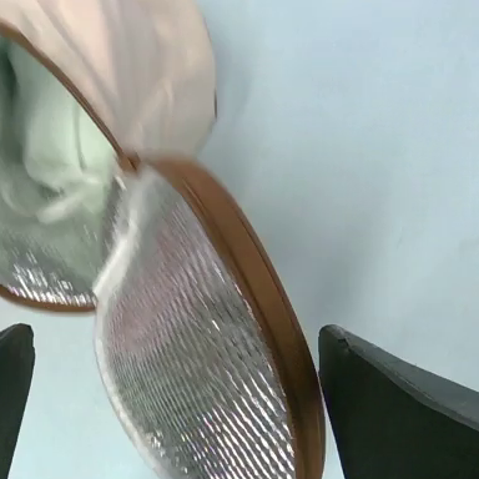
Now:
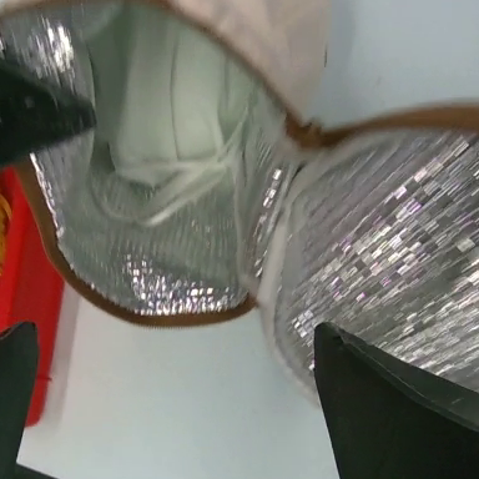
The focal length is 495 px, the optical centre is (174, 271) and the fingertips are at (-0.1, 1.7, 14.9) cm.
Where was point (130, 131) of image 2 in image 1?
[39, 139]
